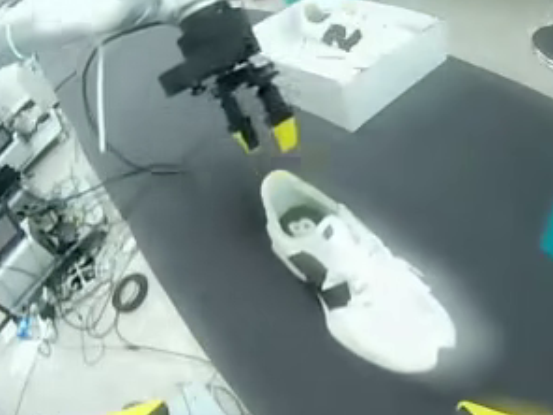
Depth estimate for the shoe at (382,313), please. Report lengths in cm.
It's roughly 39.6 cm from the lens.
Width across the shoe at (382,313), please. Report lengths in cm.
Approximately 9.6 cm.
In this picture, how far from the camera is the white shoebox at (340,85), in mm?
Approximately 564 mm.
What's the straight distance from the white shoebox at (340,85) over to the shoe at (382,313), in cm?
Looks like 36.9 cm.
